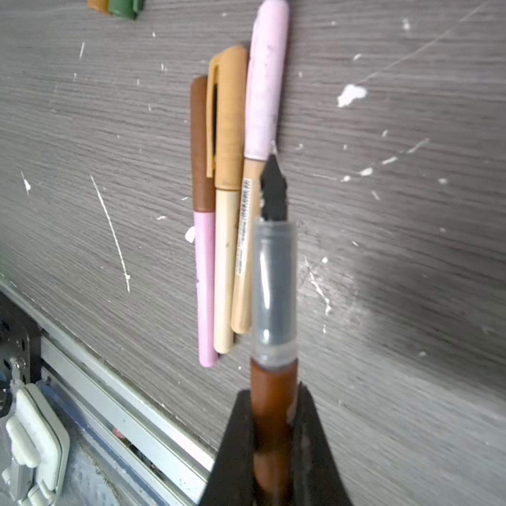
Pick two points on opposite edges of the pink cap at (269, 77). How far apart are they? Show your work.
Real span ≈ 1.5 cm
Endpoints: (247, 75), (282, 79)
Span in pixels = √((282 − 247)² + (79 − 75)²) = 35 px
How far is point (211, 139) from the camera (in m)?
0.145
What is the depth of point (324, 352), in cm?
14.4
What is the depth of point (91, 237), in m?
0.230
